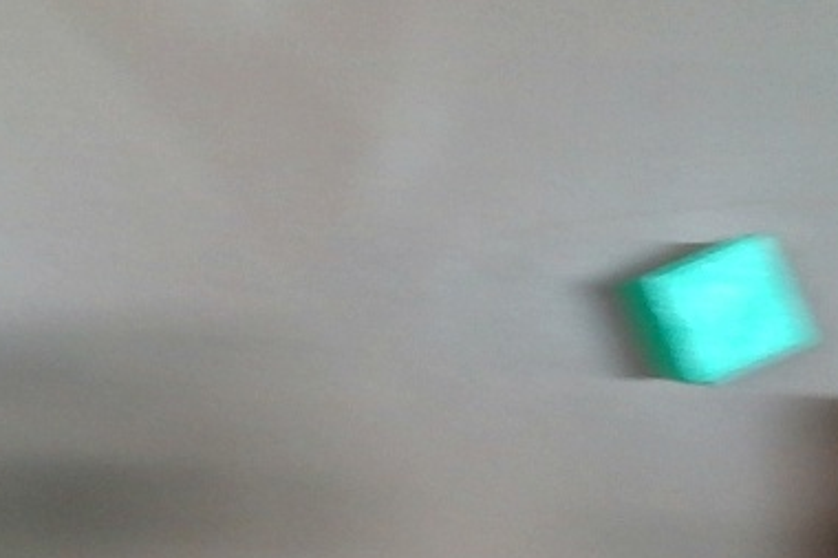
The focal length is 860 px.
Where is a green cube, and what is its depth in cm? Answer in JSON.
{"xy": [722, 312], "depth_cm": 34.3}
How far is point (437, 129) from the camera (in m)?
0.38
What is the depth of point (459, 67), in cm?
38.1
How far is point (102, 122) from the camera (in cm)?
38.6
